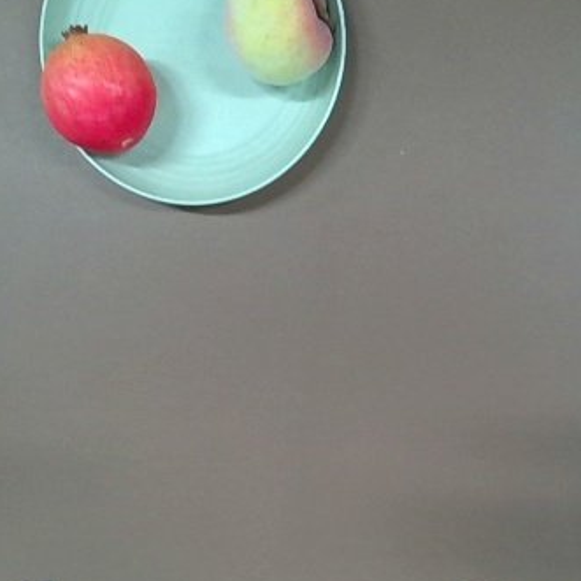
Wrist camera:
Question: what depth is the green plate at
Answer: About 0.524 metres.

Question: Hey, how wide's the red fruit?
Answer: 0.078 metres wide.

